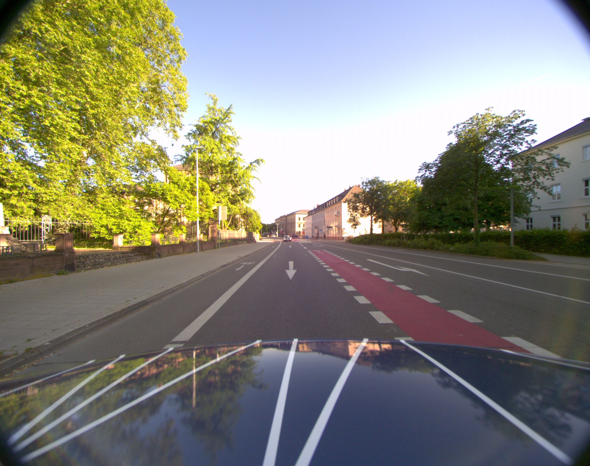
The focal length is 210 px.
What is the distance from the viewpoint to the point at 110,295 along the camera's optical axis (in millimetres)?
5546

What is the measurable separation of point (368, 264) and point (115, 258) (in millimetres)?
13195

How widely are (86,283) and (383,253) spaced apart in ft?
56.7

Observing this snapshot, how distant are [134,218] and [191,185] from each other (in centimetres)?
486

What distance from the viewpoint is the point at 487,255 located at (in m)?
13.5

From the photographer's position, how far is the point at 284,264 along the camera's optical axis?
11417 mm

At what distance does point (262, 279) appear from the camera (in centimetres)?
775

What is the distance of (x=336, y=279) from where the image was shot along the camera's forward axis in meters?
7.54

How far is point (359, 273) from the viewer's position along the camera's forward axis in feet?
27.9

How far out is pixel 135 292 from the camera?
5906 mm

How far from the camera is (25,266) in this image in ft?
20.8

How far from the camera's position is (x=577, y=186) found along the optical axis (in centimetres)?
2494

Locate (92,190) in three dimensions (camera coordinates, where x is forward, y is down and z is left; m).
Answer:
(27.59, -5.91, 27.15)

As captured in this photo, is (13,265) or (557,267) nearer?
(13,265)

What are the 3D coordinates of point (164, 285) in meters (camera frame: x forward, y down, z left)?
(6.72, 1.62, 4.29)

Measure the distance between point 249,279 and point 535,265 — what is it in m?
14.4

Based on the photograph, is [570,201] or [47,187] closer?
[47,187]

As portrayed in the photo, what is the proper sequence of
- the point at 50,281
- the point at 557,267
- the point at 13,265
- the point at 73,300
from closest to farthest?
the point at 73,300 < the point at 13,265 < the point at 50,281 < the point at 557,267

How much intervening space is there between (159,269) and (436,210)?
3528cm

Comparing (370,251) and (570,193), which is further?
(570,193)

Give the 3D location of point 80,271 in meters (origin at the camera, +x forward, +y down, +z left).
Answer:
(8.32, 1.44, 8.65)

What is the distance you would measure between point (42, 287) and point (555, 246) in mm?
27096

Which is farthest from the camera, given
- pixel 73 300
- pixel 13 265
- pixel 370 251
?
pixel 370 251
